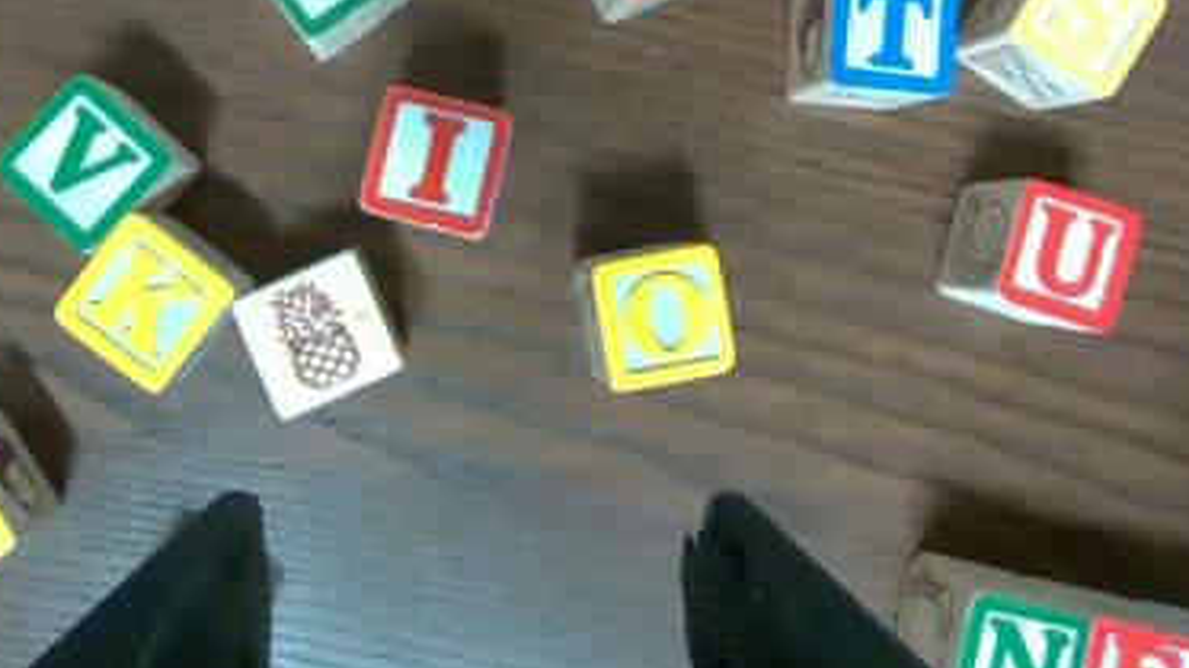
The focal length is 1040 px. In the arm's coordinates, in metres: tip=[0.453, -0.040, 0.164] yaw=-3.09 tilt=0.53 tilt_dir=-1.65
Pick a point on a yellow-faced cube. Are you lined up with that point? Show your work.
Yellow-faced cube: pixel (650, 292)
Spot straight below the gripper: (417, 366)
Error right in the image ~ 0.053 m
Error up in the image ~ 0.019 m
Image right, in the arm's axes = (cos(yaw), sin(yaw)) = (cos(-3.09), sin(-3.09)) = (-0.999, -0.052)
Image up, in the arm's axes = (-sin(yaw), cos(yaw)) = (0.052, -0.999)
Move = error right * image right + error up * image up = 0.053 * (-0.999, -0.052) + 0.019 * (0.052, -0.999) = (-0.052, -0.022) m
Goal = tip + move = (0.453, -0.040) + (-0.052, -0.022) = (0.401, -0.062) m
Distance to move = sqrt((-0.052)**2 + (-0.022)**2) = 0.056 m
Lined up (within 0.02 m)? 0.056 >= 0.02, so no
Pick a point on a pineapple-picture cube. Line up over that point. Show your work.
Pineapple-picture cube: pixel (311, 318)
Spot straight below the gripper: (417, 366)
Error right in the image ~ -0.024 m
Error up in the image ~ 0.013 m
Image right, in the arm's axes = (cos(yaw), sin(yaw)) = (cos(-3.09), sin(-3.09)) = (-0.999, -0.052)
Image up, in the arm's axes = (-sin(yaw), cos(yaw)) = (0.052, -0.999)
Move = error right * image right + error up * image up = -0.024 * (-0.999, -0.052) + 0.013 * (0.052, -0.999) = (0.025, -0.012) m
Goal = tip + move = (0.453, -0.040) + (0.025, -0.012) = (0.478, -0.052) m
Distance to move = sqrt(0.025**2 + (-0.012)**2) = 0.028 m
Lined up before moving (within 0.02 m)? 0.028 >= 0.02, so no
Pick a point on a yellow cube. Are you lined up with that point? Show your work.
Yellow cube: pixel (1072, 11)
Spot straight below the gripper: (417, 366)
Error right in the image ~ 0.156 m
Error up in the image ~ 0.087 m
Image right, in the arm's axes = (cos(yaw), sin(yaw)) = (cos(-3.09), sin(-3.09)) = (-0.999, -0.052)
Image up, in the arm's axes = (-sin(yaw), cos(yaw)) = (0.052, -0.999)
Move = error right * image right + error up * image up = 0.156 * (-0.999, -0.052) + 0.087 * (0.052, -0.999) = (-0.151, -0.095) m
Goal = tip + move = (0.453, -0.040) + (-0.151, -0.095) = (0.302, -0.135) m
Distance to move = sqrt((-0.151)**2 + (-0.095)**2) = 0.178 m
Lined up (within 0.02 m)? 0.178 >= 0.02, so no
